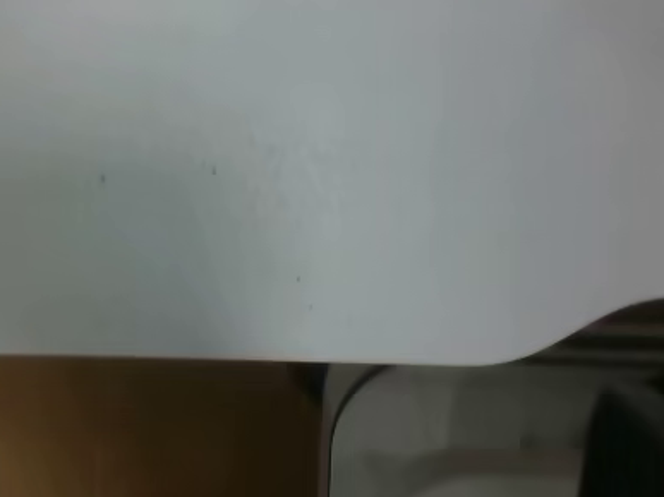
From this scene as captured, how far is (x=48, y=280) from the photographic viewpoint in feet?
0.998

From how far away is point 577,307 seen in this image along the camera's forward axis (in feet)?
1.043

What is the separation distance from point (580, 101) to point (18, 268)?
17.1 cm

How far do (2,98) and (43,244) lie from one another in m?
0.044

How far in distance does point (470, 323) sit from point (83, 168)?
0.404 ft

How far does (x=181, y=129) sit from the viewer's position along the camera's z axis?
0.300m

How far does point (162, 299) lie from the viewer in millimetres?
307

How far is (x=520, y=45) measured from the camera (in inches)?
11.92

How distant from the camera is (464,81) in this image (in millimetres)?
304

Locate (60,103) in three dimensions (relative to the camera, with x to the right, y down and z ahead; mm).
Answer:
(-78, -42, 296)

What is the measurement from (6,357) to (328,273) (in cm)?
10.6

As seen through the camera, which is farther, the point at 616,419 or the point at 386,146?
the point at 386,146

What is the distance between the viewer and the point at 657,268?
1.042ft

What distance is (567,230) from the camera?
0.314m

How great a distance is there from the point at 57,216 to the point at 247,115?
6.3cm

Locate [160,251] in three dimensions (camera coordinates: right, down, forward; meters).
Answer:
(-0.050, 0.001, 0.305)

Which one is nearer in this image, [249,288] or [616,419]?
[616,419]

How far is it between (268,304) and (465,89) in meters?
0.085

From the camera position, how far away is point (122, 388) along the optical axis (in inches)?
13.09

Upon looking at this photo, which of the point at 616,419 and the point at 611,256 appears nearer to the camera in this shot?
the point at 616,419

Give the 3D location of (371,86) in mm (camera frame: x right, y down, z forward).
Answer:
(11, -47, 302)
